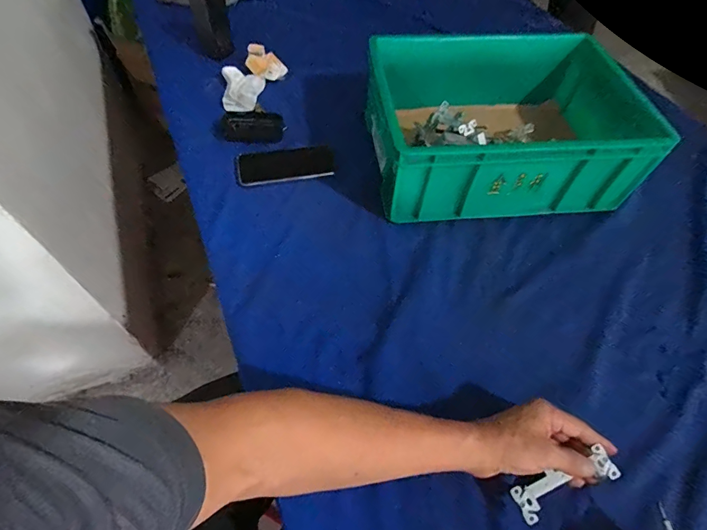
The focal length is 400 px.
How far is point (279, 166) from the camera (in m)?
0.684
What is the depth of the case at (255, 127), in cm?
72.0
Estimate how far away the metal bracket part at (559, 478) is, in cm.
41.1
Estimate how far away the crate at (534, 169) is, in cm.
67.5
